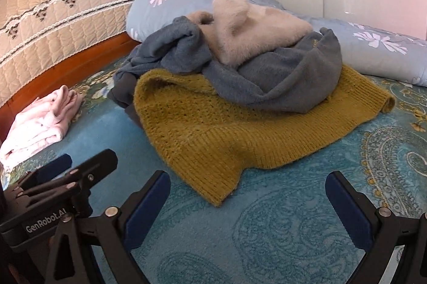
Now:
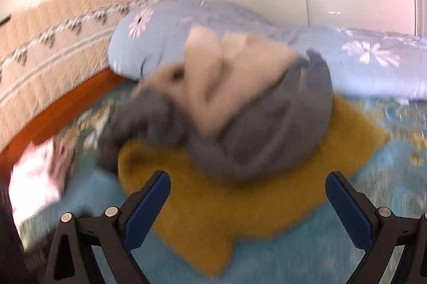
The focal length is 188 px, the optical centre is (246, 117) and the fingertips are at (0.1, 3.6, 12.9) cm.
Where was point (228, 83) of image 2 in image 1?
[251, 30]
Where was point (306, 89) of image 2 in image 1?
[319, 51]
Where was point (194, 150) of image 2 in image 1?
[216, 73]
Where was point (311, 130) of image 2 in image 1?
[321, 82]
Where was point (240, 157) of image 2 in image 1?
[257, 87]
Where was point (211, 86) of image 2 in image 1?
[237, 27]
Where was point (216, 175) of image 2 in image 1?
[233, 97]
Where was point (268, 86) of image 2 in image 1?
[285, 44]
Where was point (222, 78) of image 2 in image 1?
[246, 26]
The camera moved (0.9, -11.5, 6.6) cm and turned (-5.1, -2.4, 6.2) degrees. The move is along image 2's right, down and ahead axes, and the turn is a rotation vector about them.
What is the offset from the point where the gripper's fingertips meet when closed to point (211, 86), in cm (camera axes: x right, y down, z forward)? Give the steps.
In image 1: (237, 27)
Lens distortion: too large to triangulate
Depth by eye ≈ 24.4 cm
Right of the camera = (x - centre x) · depth / focal length = (211 - 246) · 24.4 / 188 = -4.5 cm
Down from the camera = (y - centre y) · depth / focal length = (86 - 117) · 24.4 / 188 = -4.0 cm
From the fingertips = (right, down, depth) - fingertips = (-4.5, -4.0, 24.4) - (0.1, 3.6, 12.9) = (-4.6, -7.6, 11.5) cm
Between the fingers? no
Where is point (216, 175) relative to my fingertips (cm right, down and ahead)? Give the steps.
In image 1: (233, 97)
Lens distortion: small
Without the rotation = (233, 97) rotated by (5.1, 2.4, -6.2) degrees = (238, 81)
Disparity in y = 81 - 175 = -94 px
Pixels from centre = 81 - 117 = -36 px
Depth = (focal length · move down - pixels from centre · move ahead) / disparity = (188 · (-11.5) - (-36) · 6.6) / (-94) = (-2162 - (-237.6)) / (-94) = -1924.4 / (-94) = 20.5 cm
Right of the camera ≈ -3.4 cm
Down from the camera ≈ 6.7 cm
From the fingertips = (right, down, depth) - fingertips = (-3.4, 6.7, 20.5) - (0.1, 3.6, 12.9) = (-3.5, 3.1, 7.6) cm
Between the fingers? no
